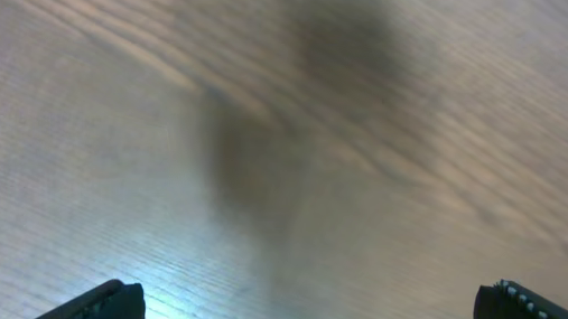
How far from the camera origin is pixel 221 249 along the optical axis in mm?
235

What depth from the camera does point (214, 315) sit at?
22.9 cm

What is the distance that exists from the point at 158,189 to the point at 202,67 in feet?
0.280

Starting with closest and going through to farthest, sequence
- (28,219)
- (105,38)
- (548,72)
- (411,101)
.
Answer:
1. (28,219)
2. (105,38)
3. (411,101)
4. (548,72)

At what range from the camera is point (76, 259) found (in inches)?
8.81

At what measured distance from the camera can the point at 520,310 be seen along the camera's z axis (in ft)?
0.252

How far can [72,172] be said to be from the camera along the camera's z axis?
23.1 cm

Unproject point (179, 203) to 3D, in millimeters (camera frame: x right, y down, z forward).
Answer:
(-66, 28, 236)

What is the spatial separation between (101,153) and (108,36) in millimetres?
76

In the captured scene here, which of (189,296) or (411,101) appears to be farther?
(411,101)

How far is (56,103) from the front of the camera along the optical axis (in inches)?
9.25

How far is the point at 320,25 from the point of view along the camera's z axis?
26.7cm

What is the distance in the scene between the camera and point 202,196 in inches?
9.40

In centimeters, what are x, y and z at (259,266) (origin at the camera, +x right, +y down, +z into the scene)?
(-1.6, 7.0, 23.7)

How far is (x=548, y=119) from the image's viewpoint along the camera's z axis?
284 millimetres

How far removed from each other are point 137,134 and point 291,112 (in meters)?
0.101

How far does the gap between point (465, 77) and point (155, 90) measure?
229 millimetres

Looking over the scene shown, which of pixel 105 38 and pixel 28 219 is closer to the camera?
pixel 28 219

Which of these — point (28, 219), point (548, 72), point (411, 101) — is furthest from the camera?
point (548, 72)

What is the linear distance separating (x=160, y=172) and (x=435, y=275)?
203 millimetres

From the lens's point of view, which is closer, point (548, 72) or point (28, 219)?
point (28, 219)

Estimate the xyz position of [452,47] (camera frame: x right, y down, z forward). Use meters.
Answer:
(0.133, -0.088, 0.280)

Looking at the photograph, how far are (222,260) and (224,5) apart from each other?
0.568 feet
